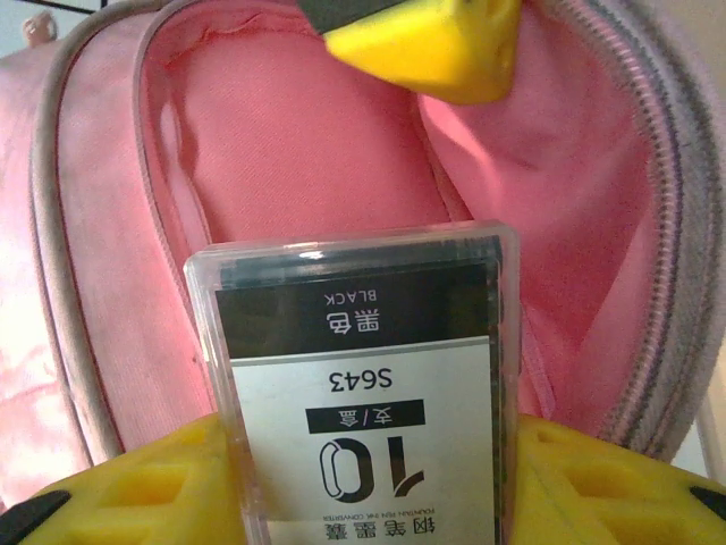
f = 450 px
Operator: is the surface at column 112, row 208 further away than 25 centimeters from cam
a) No
b) Yes
Robot: a
Operator: Do you think the surface at column 275, row 527 or the surface at column 43, row 335 is closer to the camera?
a) the surface at column 43, row 335
b) the surface at column 275, row 527
Robot: b
Operator: How much more depth does the surface at column 104, row 439 have than the surface at column 442, row 273?
a) 2 centimeters
b) 8 centimeters
c) 15 centimeters
d) 4 centimeters
Robot: d
Operator: how far away is the surface at column 124, row 111 from the camera in this shot
a) 25 centimeters
b) 81 centimeters
c) 45 centimeters
d) 14 centimeters
Robot: d
